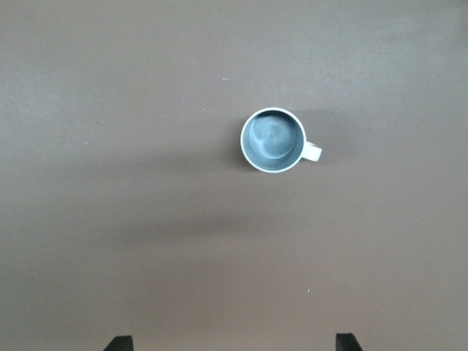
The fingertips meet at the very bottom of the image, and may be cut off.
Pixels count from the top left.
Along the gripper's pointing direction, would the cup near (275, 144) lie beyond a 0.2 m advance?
Yep.
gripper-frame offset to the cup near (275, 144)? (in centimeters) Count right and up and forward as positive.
(+4.0, +12.4, +37.5)
